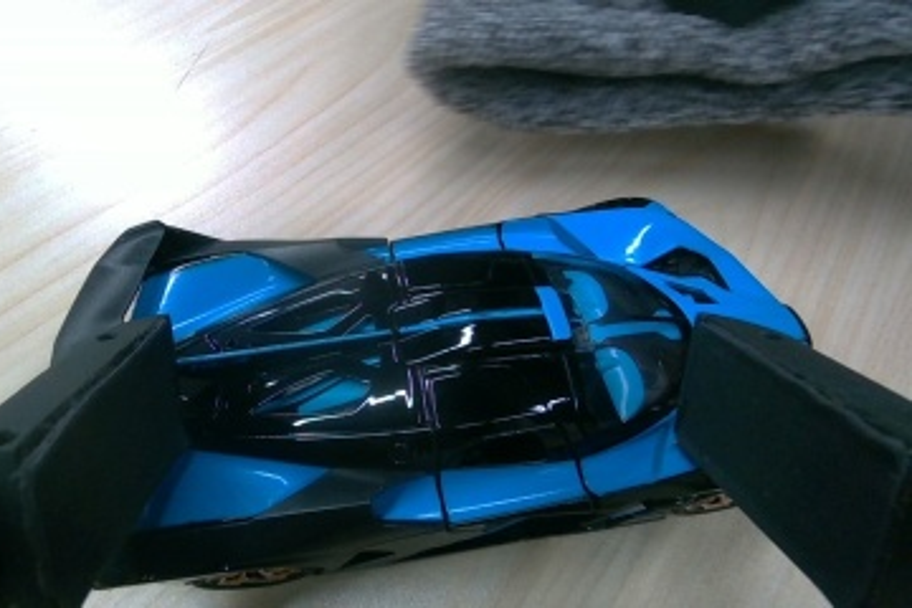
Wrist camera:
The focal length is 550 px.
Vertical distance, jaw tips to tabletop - 21 millimetres
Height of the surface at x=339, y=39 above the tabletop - 0 millimetres
